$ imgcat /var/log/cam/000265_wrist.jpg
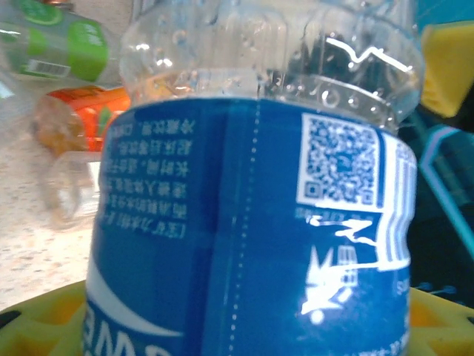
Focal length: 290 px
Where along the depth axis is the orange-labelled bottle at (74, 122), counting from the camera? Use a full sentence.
The distance between the lens and the orange-labelled bottle at (74, 122) is 9.1 inches.
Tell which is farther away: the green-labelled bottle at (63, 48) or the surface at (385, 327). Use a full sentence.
Of the green-labelled bottle at (63, 48) and the surface at (385, 327), the more distant from the viewpoint is the green-labelled bottle at (63, 48).
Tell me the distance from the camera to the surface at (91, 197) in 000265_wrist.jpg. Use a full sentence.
The surface at (91, 197) in 000265_wrist.jpg appears at a camera distance of 8.5 inches.
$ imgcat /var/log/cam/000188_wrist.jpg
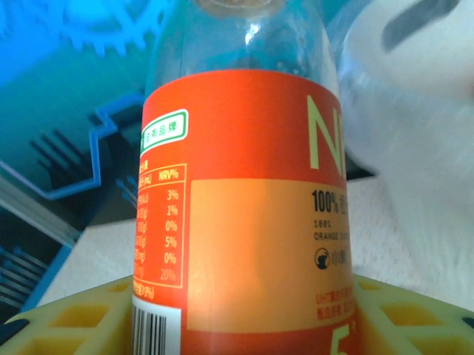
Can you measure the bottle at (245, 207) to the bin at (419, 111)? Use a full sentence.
Going straight from the bottle at (245, 207) to the bin at (419, 111) covers 5.3 inches.
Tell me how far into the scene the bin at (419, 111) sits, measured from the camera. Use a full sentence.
The distance from the camera to the bin at (419, 111) is 5.8 inches.
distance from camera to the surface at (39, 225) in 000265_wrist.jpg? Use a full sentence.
The surface at (39, 225) in 000265_wrist.jpg lies at roughly 9.1 inches from the camera.
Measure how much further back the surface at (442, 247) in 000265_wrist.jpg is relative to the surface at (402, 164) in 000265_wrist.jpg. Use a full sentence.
The difference in camera distance, the surface at (442, 247) in 000265_wrist.jpg minus the surface at (402, 164) in 000265_wrist.jpg, is 20.9 inches.
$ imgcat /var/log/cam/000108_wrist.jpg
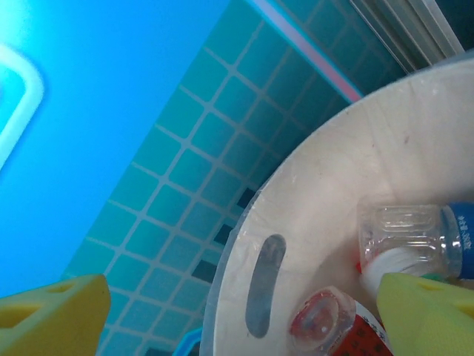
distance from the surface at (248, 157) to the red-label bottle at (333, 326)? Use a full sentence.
The estimated distance from the red-label bottle at (333, 326) to the surface at (248, 157) is 6.2 inches.
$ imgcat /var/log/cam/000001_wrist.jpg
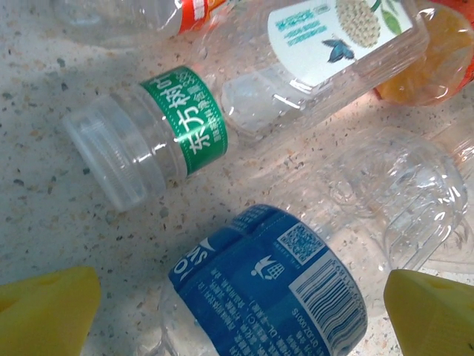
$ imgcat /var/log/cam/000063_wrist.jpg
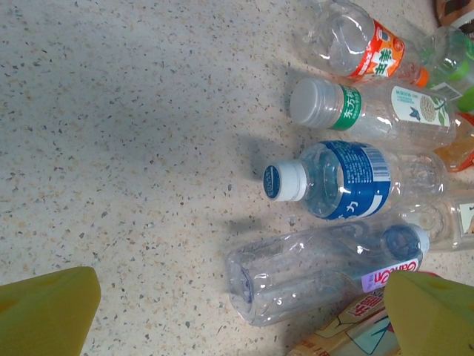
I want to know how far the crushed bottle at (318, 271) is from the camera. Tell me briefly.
The depth of the crushed bottle at (318, 271) is 7.7 inches.
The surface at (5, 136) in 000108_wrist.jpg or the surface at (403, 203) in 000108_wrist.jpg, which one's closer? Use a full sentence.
Of the two, the surface at (403, 203) in 000108_wrist.jpg and the surface at (5, 136) in 000108_wrist.jpg, the one nearest the camera is the surface at (5, 136) in 000108_wrist.jpg.
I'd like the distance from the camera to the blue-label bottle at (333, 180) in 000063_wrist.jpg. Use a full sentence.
Along the camera's viewing axis, the blue-label bottle at (333, 180) in 000063_wrist.jpg is 8.1 inches out.
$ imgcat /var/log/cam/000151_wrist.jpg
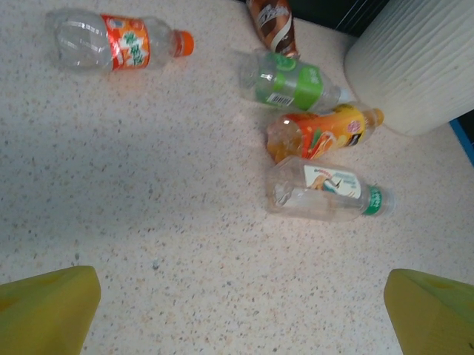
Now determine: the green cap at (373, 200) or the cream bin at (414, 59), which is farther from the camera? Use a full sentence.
As for the green cap at (373, 200) and the cream bin at (414, 59), the farther away is the cream bin.
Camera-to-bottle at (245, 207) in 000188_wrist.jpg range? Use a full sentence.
In camera coordinates, the bottle at (245, 207) in 000188_wrist.jpg has a depth of 2.3 inches.
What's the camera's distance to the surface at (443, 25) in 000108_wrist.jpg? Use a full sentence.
The picture puts the surface at (443, 25) in 000108_wrist.jpg at a depth of 10.6 inches.
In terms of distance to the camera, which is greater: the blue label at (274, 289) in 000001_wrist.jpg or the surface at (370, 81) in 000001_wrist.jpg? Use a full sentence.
As for the blue label at (274, 289) in 000001_wrist.jpg and the surface at (370, 81) in 000001_wrist.jpg, the farther away is the surface at (370, 81) in 000001_wrist.jpg.
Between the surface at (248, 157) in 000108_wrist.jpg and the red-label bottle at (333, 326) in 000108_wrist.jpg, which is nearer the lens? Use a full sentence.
Of the red-label bottle at (333, 326) in 000108_wrist.jpg and the surface at (248, 157) in 000108_wrist.jpg, the camera is closer to the red-label bottle at (333, 326) in 000108_wrist.jpg.
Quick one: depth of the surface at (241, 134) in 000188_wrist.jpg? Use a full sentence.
From the lens, the surface at (241, 134) in 000188_wrist.jpg is about 2.4 inches away.
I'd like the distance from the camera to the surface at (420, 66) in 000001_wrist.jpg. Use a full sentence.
The distance from the camera to the surface at (420, 66) in 000001_wrist.jpg is 6.3 inches.
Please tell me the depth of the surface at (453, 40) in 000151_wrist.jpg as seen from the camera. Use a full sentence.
Relative to the camera, the surface at (453, 40) in 000151_wrist.jpg sits at a depth of 14.7 inches.
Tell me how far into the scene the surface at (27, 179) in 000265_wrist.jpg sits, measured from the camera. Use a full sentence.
As far as I can tell, the surface at (27, 179) in 000265_wrist.jpg is 9.5 inches from the camera.
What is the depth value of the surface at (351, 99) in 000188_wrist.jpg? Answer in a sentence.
The distance between the camera and the surface at (351, 99) in 000188_wrist.jpg comes out to 7.5 inches.
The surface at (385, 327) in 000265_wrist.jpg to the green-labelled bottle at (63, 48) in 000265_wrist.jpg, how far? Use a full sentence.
Between the surface at (385, 327) in 000265_wrist.jpg and the green-labelled bottle at (63, 48) in 000265_wrist.jpg, the distance is 12.6 inches.
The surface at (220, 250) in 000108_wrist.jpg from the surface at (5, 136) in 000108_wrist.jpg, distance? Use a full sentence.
The real-world distance between the surface at (220, 250) in 000108_wrist.jpg and the surface at (5, 136) in 000108_wrist.jpg is approximately 8.0 inches.
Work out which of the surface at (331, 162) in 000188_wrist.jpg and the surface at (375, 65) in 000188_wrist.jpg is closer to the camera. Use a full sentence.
Between the surface at (375, 65) in 000188_wrist.jpg and the surface at (331, 162) in 000188_wrist.jpg, the nearer to the camera turns out to be the surface at (331, 162) in 000188_wrist.jpg.
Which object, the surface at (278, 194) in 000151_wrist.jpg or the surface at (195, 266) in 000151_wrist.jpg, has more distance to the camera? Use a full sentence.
Of the surface at (278, 194) in 000151_wrist.jpg and the surface at (195, 266) in 000151_wrist.jpg, the more distant from the viewpoint is the surface at (278, 194) in 000151_wrist.jpg.
